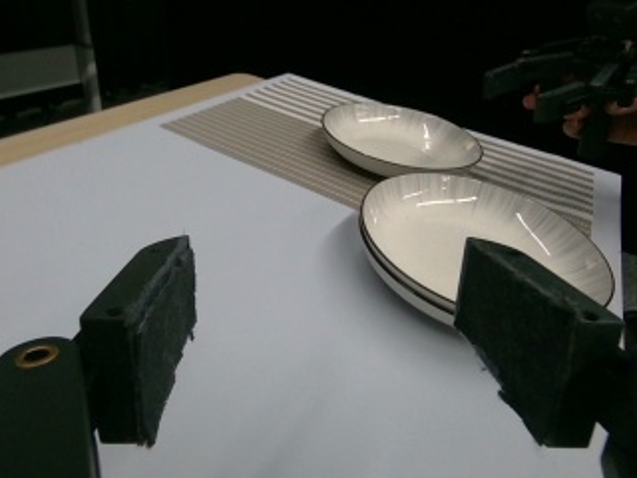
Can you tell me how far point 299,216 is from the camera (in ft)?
1.254

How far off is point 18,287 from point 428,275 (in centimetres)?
27.8

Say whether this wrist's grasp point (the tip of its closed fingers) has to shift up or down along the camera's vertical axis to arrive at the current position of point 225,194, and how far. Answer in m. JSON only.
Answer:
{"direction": "up", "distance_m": 0.048}

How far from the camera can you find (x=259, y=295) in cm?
29.4

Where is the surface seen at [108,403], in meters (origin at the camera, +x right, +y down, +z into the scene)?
(-0.034, 0.027, 0.067)

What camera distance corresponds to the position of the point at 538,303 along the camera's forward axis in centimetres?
7.8

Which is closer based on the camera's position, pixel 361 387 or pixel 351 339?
pixel 361 387

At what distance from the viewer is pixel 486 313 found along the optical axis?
93 mm

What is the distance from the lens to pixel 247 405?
227 millimetres

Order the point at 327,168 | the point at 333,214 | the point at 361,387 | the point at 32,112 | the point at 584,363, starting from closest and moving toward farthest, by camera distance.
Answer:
the point at 584,363 → the point at 361,387 → the point at 333,214 → the point at 327,168 → the point at 32,112

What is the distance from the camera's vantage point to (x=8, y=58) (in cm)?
145.5

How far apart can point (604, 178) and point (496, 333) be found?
559 mm

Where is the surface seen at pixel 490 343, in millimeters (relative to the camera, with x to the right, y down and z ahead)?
(36, 22, 92)

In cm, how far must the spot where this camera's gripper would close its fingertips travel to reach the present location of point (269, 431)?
14.0

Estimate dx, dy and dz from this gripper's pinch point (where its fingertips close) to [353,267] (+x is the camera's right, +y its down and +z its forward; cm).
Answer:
(2.5, 1.5, 22.3)

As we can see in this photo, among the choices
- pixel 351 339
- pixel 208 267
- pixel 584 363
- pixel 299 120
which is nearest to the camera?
pixel 584 363

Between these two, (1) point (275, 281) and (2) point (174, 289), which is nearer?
(2) point (174, 289)

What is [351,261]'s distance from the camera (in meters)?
0.343

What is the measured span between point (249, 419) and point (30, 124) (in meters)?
2.150

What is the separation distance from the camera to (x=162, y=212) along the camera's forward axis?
354 mm

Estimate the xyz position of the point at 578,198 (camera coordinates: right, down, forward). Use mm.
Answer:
(284, -45, 492)

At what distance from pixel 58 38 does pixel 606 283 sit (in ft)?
6.654

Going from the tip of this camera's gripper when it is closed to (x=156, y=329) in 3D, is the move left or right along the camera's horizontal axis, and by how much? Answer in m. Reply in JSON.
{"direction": "left", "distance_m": 0.030}

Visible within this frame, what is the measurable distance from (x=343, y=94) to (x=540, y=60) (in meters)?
0.308

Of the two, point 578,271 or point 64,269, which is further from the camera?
point 578,271

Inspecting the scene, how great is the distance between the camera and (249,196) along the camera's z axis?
39.5 centimetres

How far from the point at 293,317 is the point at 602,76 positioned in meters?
0.327
